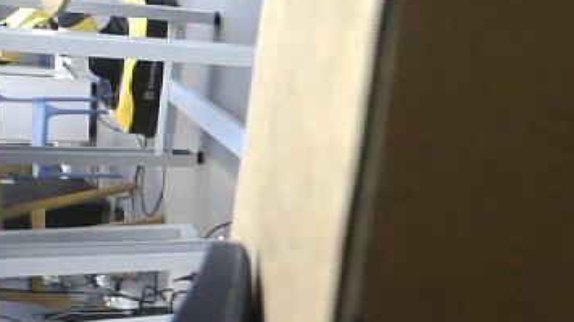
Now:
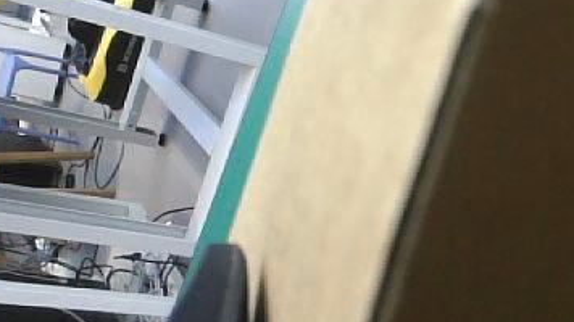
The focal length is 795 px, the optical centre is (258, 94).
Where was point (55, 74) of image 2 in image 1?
[86, 114]
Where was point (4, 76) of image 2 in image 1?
[37, 125]
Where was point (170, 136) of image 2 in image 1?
[206, 152]
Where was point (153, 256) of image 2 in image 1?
hidden
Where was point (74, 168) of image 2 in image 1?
[121, 200]
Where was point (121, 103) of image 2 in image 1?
[154, 130]
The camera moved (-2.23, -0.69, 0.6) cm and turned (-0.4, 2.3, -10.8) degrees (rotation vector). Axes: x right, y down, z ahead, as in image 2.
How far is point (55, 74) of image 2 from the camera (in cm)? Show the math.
Match in image 1: (86, 114)
Lens distortion: small
Without the rotation = (86, 114) rotated by (0.4, -2.3, 10.8) degrees = (52, 73)
Shift in x = 52 - 55 = -3 px, too small to triangulate
Depth ≈ 474.6 cm
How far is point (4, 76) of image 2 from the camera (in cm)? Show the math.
Match in image 1: (37, 125)
Lens distortion: small
Without the rotation = (37, 125) rotated by (0.4, -2.3, 10.8) degrees = (1, 74)
Shift in x = 1 - 4 = -3 px, too small to triangulate
Depth ≈ 467.6 cm
